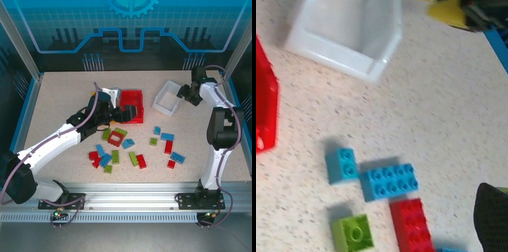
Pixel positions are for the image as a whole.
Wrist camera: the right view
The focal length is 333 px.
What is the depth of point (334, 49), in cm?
37.6
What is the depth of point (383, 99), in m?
0.435
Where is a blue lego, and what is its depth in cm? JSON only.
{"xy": [389, 180], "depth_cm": 36.2}
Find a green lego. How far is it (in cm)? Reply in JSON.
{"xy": [353, 234], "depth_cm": 32.1}
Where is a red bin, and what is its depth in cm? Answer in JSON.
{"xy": [257, 99], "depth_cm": 29.6}
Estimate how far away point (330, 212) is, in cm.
33.5
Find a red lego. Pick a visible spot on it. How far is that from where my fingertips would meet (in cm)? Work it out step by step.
Where the fingertips would meet: at (337, 203), depth ~ 9.3 cm
Red lego: at (413, 229), depth ~ 35.1 cm
Ahead = object depth - fingertip depth = 35.1 - 9.3 = 25.8 cm
Right of the fingertips ~ 8.4 cm
Down from the fingertips ~ 12.2 cm
Total distance = sqrt(ahead**2 + right**2 + down**2) = sqrt(25.8**2 + 8.4**2 + 12.2**2) = 29.7 cm
